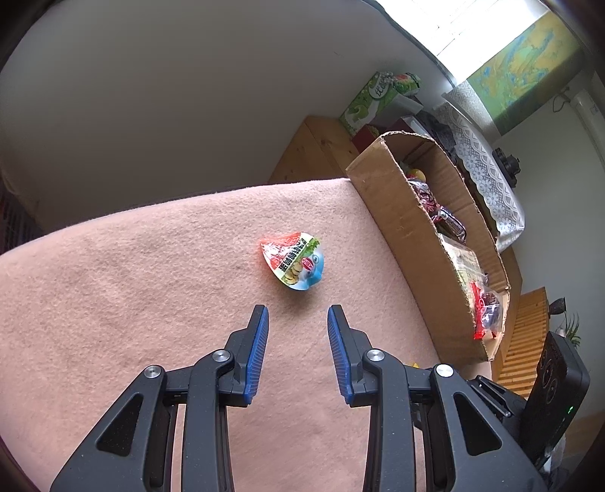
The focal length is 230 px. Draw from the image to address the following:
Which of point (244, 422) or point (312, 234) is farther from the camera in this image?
point (312, 234)

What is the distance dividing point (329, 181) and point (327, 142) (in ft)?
1.69

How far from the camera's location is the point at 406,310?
208mm

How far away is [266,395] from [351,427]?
7.8cm

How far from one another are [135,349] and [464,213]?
0.40 metres

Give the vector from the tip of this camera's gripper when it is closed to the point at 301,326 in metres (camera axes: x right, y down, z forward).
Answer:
(0.003, 0.017, 0.027)

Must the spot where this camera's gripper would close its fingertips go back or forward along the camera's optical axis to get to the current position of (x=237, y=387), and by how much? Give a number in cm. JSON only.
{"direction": "back", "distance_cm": 6.7}

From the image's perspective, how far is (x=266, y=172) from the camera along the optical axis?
925mm

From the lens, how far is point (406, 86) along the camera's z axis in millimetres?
535

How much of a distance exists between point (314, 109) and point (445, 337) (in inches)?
29.08

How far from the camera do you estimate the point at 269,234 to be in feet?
0.56

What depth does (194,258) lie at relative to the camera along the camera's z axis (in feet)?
0.46

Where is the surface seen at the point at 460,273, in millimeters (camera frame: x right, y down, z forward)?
(173, 24, 205)

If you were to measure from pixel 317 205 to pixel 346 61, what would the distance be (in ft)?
1.94

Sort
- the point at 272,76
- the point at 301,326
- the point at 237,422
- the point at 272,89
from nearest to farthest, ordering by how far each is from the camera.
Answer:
the point at 237,422
the point at 301,326
the point at 272,76
the point at 272,89

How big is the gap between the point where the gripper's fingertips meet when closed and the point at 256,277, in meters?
0.04

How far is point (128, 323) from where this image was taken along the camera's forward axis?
0.11 m

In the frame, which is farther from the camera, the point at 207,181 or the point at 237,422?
the point at 207,181

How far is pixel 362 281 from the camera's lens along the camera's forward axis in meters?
0.20

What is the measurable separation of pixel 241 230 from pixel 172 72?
1.545 ft

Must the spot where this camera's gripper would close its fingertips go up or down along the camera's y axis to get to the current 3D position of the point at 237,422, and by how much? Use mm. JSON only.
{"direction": "down", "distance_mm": 73}

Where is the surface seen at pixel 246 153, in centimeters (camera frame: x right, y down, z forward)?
(-18.3, -34.6, 76.0)

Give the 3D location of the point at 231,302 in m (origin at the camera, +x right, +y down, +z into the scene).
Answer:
(-0.043, 0.033, 0.142)

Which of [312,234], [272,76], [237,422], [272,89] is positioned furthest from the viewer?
[272,89]

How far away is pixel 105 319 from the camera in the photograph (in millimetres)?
100

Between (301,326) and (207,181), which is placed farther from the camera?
(207,181)

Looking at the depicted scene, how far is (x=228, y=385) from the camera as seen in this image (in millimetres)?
64
